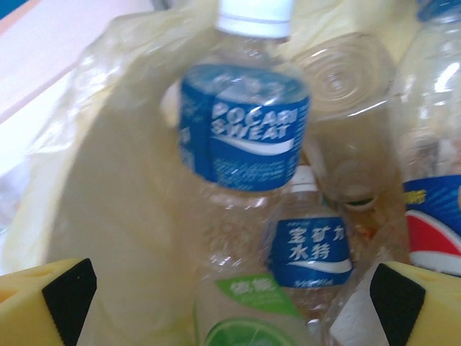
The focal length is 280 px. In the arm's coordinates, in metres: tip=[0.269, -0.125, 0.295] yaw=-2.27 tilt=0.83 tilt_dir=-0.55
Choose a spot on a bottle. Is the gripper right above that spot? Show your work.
Bottle: at (245, 96)
Where the gripper would land: (253, 275)
Gap right in the picture ~ 0.005 m (as if seen from straight overhead; perspective puts the point's pixel left of the landing spot)
Gap up in the picture ~ 0.068 m
Picture right, in the arm's axes = (cos(yaw), sin(yaw)) = (cos(-2.27), sin(-2.27)) = (-0.644, -0.765)
Picture up, in the arm's axes = (-sin(yaw), cos(yaw)) = (0.765, -0.644)
Move = gap right * picture right + gap up * picture up = 0.005 * (-0.644, -0.765) + 0.068 * (0.765, -0.644) = (0.049, -0.048) m
New position = tip + move = (0.269, -0.125) + (0.049, -0.048) = (0.318, -0.173) m
Distance to move = sqrt(0.049**2 + (-0.048)**2) = 0.069 m
Lined up (within 0.02 m)? 0.069 >= 0.02, so no
